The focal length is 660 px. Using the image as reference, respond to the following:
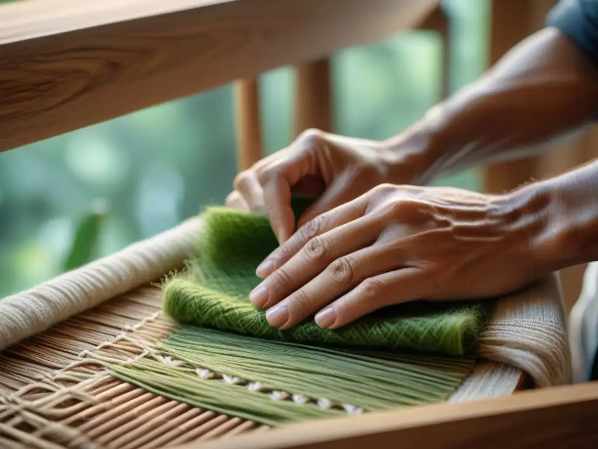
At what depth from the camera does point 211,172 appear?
1.77 m

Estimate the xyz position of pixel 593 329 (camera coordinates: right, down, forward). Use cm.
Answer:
(35, 12, 77)

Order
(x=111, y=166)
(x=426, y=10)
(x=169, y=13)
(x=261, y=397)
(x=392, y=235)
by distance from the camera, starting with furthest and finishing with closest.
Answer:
(x=111, y=166) > (x=426, y=10) > (x=169, y=13) > (x=392, y=235) > (x=261, y=397)

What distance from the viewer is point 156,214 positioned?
5.47 feet

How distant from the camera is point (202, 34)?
0.76 m

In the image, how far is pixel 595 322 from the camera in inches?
30.5

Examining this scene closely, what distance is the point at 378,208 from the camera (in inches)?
23.5

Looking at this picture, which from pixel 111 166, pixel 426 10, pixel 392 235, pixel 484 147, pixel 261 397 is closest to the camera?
pixel 261 397

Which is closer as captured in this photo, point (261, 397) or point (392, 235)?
point (261, 397)

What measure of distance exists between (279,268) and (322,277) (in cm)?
5

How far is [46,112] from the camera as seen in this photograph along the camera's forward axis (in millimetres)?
620

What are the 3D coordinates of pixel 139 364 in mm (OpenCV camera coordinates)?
(-133, 117, 550)

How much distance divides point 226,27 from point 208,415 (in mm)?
489

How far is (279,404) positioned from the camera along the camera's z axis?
0.48m

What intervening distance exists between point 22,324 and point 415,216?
0.36 meters

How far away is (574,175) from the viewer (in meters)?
0.64

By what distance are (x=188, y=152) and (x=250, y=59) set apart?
0.91 meters

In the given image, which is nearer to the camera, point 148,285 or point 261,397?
point 261,397

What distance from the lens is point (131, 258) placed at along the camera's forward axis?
2.30 feet

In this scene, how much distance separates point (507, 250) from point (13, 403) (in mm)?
429

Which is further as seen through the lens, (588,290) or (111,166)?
(111,166)

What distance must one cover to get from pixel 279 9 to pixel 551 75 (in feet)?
1.20

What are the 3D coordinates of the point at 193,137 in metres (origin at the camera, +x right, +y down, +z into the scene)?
(-0.28, -0.23, 1.72)
